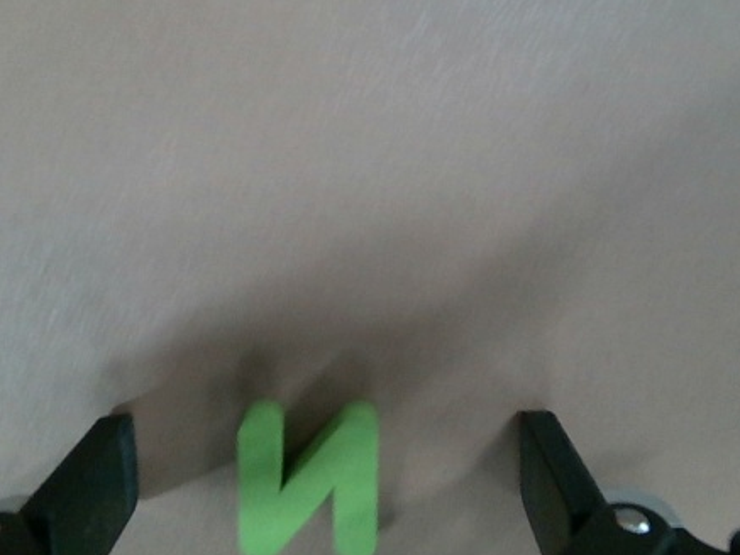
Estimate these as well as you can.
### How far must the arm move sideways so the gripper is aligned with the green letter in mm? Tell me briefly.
Approximately 4 mm right.

